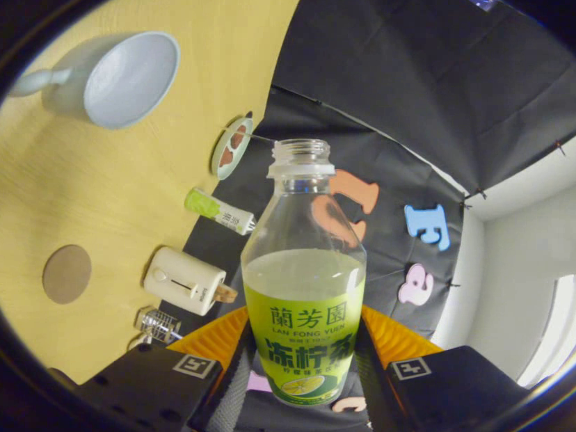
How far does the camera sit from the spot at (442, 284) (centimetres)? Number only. 93.3
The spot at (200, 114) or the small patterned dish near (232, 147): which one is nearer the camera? spot at (200, 114)
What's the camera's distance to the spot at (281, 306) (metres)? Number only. 0.087
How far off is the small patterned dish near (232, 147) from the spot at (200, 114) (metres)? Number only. 0.259
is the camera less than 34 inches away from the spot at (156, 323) yep
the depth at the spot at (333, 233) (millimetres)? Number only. 94
